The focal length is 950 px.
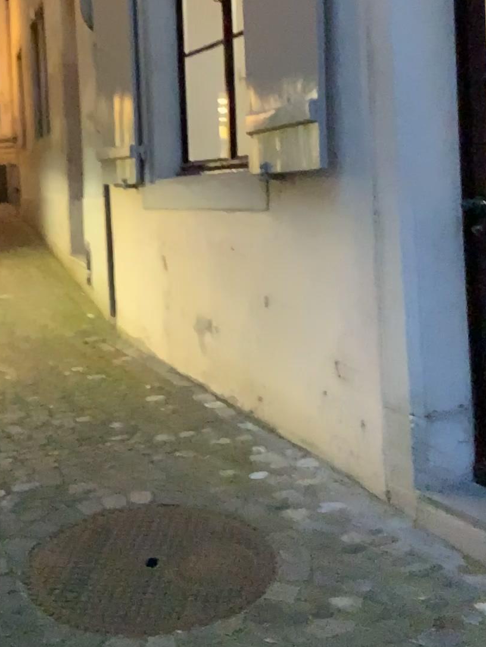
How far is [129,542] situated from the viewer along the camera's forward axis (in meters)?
3.00

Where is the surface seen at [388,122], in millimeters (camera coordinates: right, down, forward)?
(454, -625, 2940)

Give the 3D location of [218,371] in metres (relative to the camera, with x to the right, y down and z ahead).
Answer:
(-0.11, 0.22, 4.41)

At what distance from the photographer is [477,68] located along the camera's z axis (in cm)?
295

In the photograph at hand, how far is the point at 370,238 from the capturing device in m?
3.04

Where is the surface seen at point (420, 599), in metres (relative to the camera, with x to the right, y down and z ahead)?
(0.46, 0.72, 2.64)

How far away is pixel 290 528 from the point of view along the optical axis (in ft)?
10.0

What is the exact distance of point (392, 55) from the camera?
2892 mm

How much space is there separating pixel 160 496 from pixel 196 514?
192 mm

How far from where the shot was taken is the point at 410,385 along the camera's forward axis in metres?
3.11

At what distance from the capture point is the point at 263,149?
350 cm

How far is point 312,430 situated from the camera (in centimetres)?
362

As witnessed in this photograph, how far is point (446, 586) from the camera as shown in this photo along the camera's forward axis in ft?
8.88
